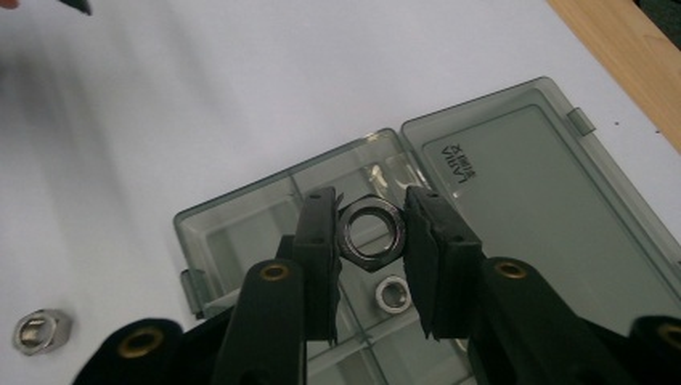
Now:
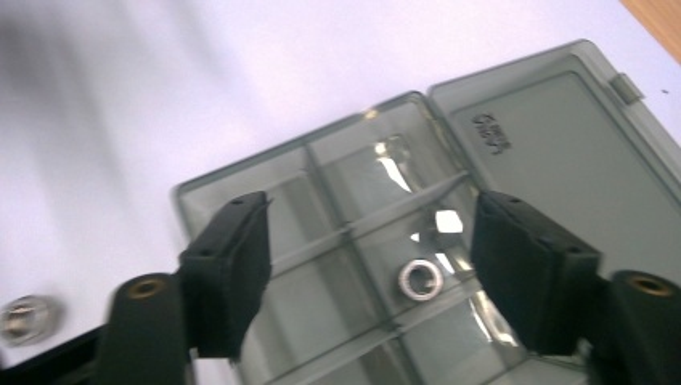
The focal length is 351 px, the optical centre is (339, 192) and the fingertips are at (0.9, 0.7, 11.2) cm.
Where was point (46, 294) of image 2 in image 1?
[58, 308]
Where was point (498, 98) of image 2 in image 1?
[466, 130]
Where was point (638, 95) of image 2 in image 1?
[591, 128]
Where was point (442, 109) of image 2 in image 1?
[413, 143]
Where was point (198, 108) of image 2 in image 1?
[196, 138]
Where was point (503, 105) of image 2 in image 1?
[470, 136]
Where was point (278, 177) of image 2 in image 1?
[268, 201]
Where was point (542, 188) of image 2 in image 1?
[503, 212]
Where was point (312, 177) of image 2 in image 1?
[298, 201]
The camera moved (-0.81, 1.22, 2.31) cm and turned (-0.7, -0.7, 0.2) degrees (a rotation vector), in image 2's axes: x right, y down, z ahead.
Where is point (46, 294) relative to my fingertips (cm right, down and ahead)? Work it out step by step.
In image 1: (58, 308)
Lens distortion: small
Without the rotation = (58, 308) rotated by (0.7, 0.7, -0.2) degrees = (66, 303)
Shift in x = 66 - 46 = 20 px
Pixels from centre = 66 - 339 = -273 px
Depth = (focal length * move right - pixels from centre * move ahead) / shift = (351 * (-0.81) - (-273) * 2.31) / 20 = (-284.31 - (-630.63)) / 20 = 346.32 / 20 = 17.3 cm
Right of the camera ~ -14.6 cm
Down from the camera ~ 5.1 cm
Offset = (right, down, depth) - fingertips = (-14.6, 5.1, 17.3) - (0.9, 0.7, 11.2) = (-15.5, 4.4, 6.1) cm
Between the fingers? no
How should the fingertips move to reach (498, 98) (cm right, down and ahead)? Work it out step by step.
In image 1: (466, 130)
Lens distortion: small
Without the rotation = (466, 130) rotated by (0.7, 0.7, -0.2) degrees = (471, 125)
Shift in x = 471 - 498 = -27 px
Pixels from centre = 471 - 339 = 132 px
Depth = (focal length * move right - pixels from centre * move ahead) / shift = (351 * (-0.81) - 132 * 2.31) / (-27) = (-284.31 - 304.92) / (-27) = -589.23 / (-27) = 21.8 cm
Right of the camera = (x - centre x) * depth / focal length = (498 - 339) * 21.8 / 351 = 9.9 cm
Down from the camera = (y - centre y) * depth / focal length = (98 - 192) * 21.8 / 351 = -5.8 cm
Offset = (right, down, depth) - fingertips = (9.9, -5.8, 21.8) - (0.9, 0.7, 11.2) = (9.0, -6.5, 10.6) cm
Between the fingers? no
